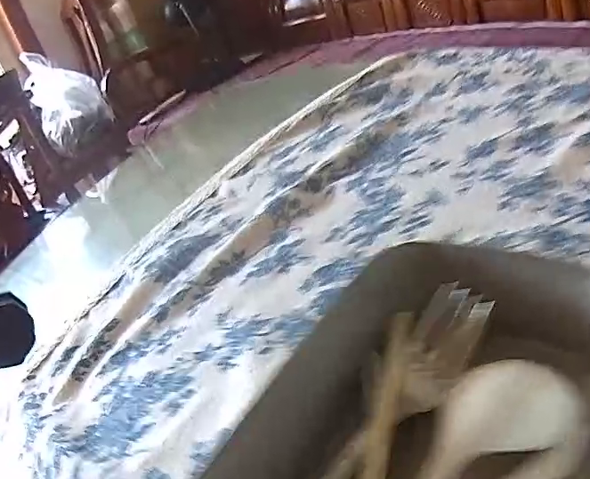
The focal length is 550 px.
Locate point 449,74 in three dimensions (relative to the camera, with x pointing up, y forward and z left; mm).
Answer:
(202, 613, -168)

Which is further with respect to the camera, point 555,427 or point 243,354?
point 243,354

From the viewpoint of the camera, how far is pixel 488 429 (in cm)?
18.2

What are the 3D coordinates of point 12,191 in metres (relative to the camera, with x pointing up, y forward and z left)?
(0.158, 1.210, 0.687)

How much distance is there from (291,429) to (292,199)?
26.1 cm

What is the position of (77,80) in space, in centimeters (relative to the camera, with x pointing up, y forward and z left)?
(62.5, 188.0, 82.1)

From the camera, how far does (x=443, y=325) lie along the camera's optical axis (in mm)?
229

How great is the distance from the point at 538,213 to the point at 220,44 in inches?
68.70

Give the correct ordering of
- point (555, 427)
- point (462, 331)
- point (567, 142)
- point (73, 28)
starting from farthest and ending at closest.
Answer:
point (73, 28) > point (567, 142) > point (462, 331) > point (555, 427)

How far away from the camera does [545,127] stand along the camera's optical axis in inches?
16.46

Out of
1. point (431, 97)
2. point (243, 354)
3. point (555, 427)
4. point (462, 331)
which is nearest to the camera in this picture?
point (555, 427)

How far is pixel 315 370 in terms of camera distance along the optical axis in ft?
0.749

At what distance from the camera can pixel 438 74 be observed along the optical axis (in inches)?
24.57

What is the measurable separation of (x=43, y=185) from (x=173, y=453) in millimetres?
1499

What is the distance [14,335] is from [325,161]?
38.0 centimetres

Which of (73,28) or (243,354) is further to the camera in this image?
(73,28)

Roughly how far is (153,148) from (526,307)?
2.510 feet

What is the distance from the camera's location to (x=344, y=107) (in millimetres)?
627

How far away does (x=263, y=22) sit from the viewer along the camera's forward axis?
1876 millimetres

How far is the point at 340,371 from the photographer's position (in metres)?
0.239

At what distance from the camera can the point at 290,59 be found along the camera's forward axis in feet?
5.337

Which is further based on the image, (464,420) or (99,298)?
(99,298)

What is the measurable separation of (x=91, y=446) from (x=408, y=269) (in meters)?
0.228
